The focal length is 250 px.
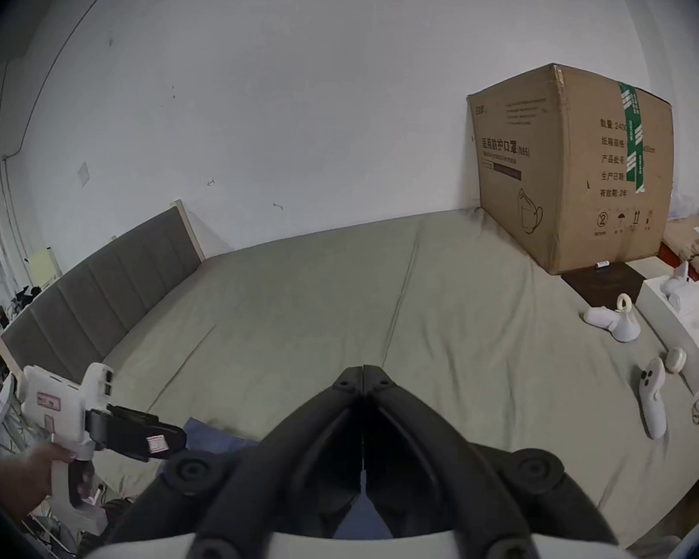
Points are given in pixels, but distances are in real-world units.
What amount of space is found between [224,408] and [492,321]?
0.538m

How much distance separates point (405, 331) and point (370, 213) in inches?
28.77

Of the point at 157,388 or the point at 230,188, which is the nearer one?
the point at 157,388

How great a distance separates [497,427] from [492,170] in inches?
33.28

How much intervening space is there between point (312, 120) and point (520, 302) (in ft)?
3.267

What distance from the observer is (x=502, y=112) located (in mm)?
528

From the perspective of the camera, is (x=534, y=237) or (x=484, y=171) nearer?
(x=534, y=237)

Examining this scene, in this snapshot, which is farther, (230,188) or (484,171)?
(230,188)

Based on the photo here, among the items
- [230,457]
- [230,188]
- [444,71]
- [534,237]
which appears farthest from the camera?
[230,188]

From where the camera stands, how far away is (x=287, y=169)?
1.013m

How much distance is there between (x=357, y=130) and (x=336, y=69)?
288mm

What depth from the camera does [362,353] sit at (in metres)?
0.446

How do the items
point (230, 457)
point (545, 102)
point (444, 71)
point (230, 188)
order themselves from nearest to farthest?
point (230, 457), point (545, 102), point (444, 71), point (230, 188)

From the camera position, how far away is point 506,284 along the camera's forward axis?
50.0 cm

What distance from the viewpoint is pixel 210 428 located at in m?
0.340

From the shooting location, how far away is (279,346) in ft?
1.691

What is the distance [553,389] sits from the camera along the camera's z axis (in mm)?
263

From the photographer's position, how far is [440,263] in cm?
64.9

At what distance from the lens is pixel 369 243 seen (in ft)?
2.883

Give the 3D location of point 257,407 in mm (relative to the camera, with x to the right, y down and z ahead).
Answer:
(-164, 229, 384)

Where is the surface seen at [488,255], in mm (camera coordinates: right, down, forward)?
(391, -65, 619)

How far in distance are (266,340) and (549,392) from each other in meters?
0.563

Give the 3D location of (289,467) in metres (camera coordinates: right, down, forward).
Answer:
(-0.016, 0.049, 0.051)
